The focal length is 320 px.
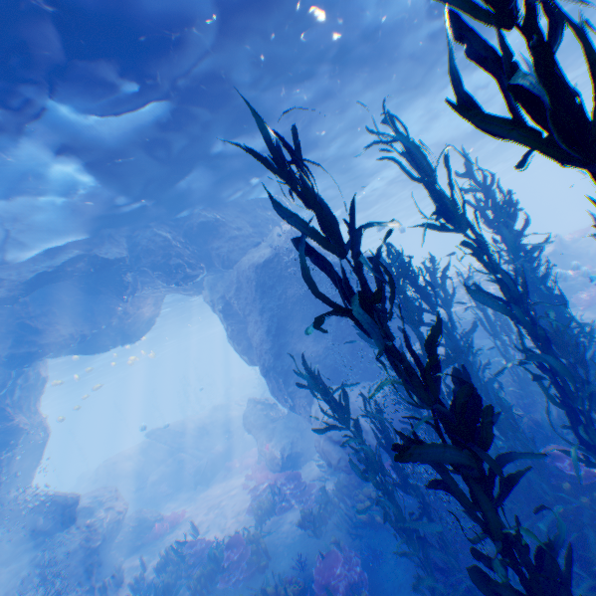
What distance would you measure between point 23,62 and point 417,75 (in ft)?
41.4

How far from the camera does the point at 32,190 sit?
345 inches

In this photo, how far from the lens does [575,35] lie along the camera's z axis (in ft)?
5.11

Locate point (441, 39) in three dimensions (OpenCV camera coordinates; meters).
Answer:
(5.01, -9.03, 11.09)

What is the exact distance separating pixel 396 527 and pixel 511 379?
614 centimetres

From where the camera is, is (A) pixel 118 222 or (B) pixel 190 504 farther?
(B) pixel 190 504

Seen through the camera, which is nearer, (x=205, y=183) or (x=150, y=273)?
(x=205, y=183)

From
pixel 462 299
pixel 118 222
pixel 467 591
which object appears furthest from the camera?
pixel 462 299

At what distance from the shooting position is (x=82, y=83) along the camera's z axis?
670 centimetres

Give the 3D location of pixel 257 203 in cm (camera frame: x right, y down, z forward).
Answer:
(-203, -472, 1592)

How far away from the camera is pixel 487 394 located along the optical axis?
6817 mm

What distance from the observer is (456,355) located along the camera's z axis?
640 centimetres

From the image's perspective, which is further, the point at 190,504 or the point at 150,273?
the point at 190,504

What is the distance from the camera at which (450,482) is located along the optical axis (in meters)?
3.08

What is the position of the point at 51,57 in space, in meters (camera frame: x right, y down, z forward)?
(-4.62, -4.51, 5.99)

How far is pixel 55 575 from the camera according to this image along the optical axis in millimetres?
11754

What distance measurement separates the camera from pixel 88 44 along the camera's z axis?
607 centimetres

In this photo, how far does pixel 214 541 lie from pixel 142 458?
16191mm

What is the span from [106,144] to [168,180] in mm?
2798

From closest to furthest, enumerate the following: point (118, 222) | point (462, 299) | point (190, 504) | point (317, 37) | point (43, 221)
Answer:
point (317, 37), point (43, 221), point (118, 222), point (462, 299), point (190, 504)

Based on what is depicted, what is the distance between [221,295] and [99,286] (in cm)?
487

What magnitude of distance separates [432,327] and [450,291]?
1680 centimetres

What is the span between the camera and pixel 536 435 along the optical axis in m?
8.53
